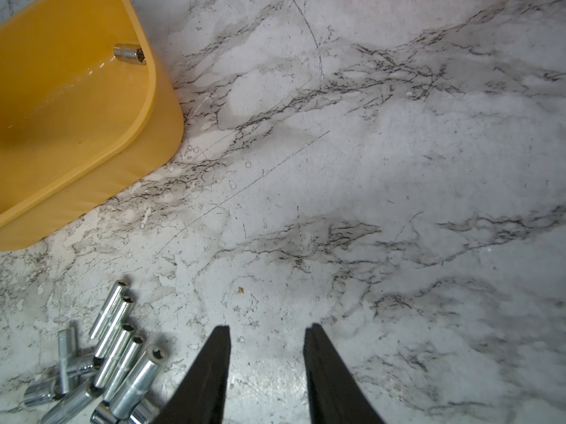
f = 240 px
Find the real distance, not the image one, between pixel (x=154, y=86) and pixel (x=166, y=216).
0.103 m

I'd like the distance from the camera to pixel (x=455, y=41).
0.211 m

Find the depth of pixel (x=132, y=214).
0.217 m

